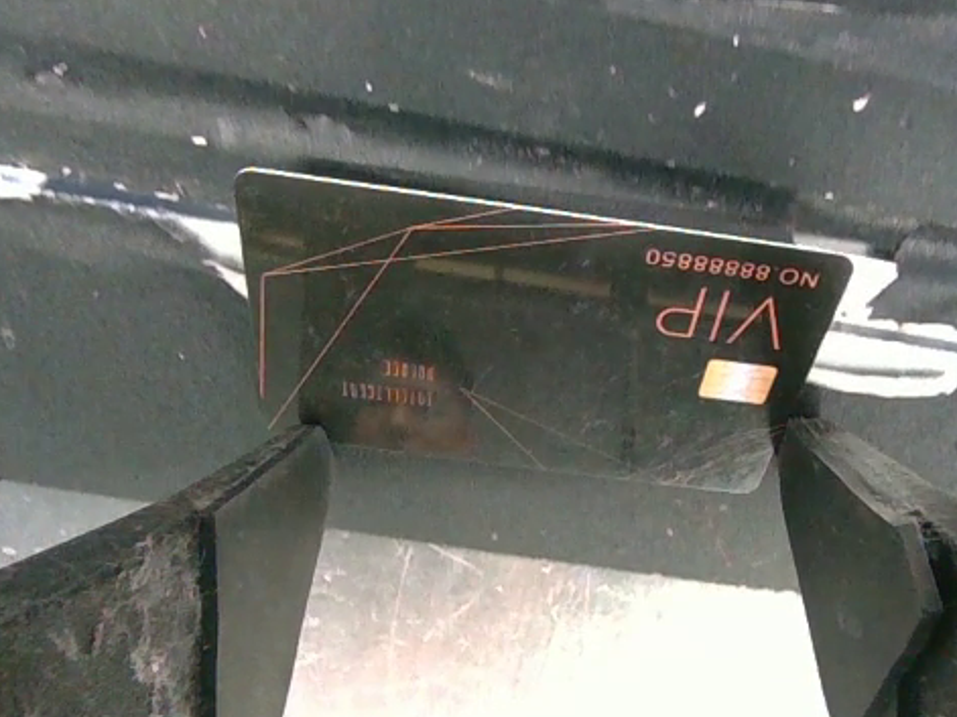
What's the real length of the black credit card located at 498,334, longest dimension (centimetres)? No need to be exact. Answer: ~9 centimetres
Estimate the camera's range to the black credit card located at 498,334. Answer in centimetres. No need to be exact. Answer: ~13 centimetres
